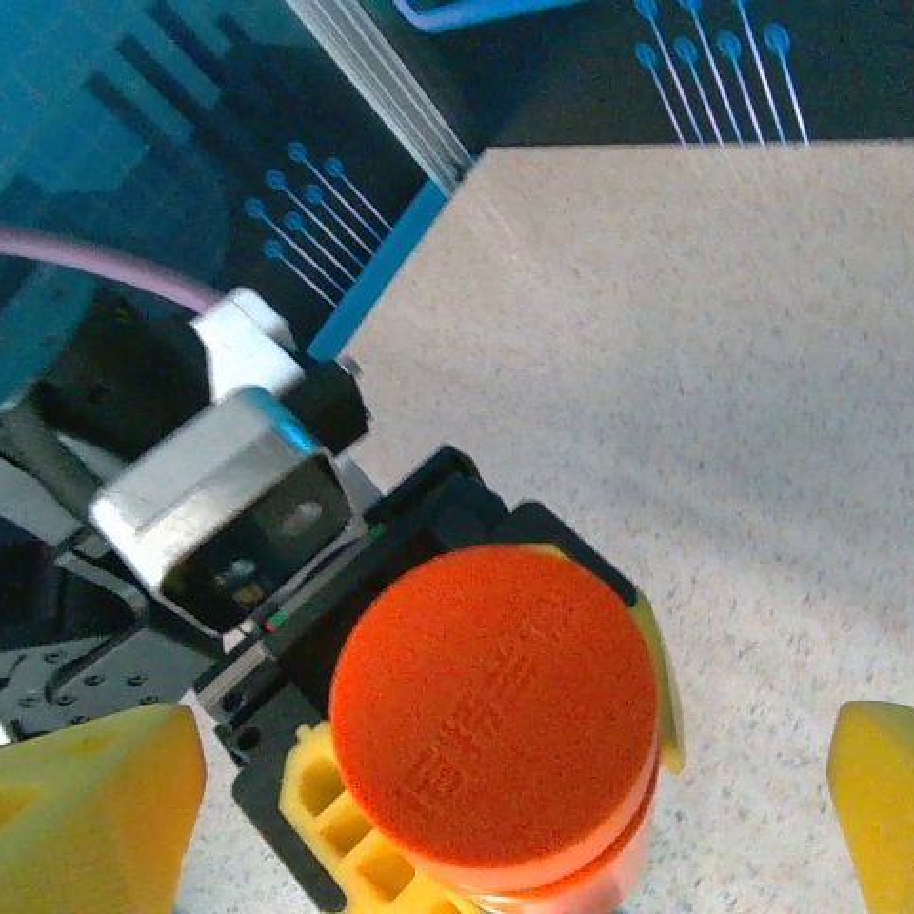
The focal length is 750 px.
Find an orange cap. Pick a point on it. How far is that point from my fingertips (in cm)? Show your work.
Where the fingertips would meet: at (514, 741), depth ~ 9.3 cm
Orange cap: at (494, 690), depth ~ 10.6 cm
Ahead = object depth - fingertip depth = 10.6 - 9.3 = 1.3 cm
Right of the fingertips ~ -0.3 cm
Down from the fingertips ~ -0.2 cm
Distance = sqrt(ahead**2 + right**2 + down**2) = sqrt(1.3**2 + (-0.3)**2 + (-0.2)**2) = 1.3 cm
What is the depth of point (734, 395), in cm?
47.4
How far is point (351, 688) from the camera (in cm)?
11.1
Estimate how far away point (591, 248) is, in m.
0.62
